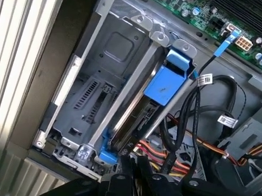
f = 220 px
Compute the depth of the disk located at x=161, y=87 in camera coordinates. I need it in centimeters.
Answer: 16.3 cm
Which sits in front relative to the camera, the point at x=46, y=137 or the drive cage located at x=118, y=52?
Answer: the point at x=46, y=137
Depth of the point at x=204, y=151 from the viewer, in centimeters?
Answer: 33.5 cm
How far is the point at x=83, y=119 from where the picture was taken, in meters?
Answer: 0.228 m
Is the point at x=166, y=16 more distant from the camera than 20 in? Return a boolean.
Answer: false
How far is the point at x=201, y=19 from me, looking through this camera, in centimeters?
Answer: 27.1 cm
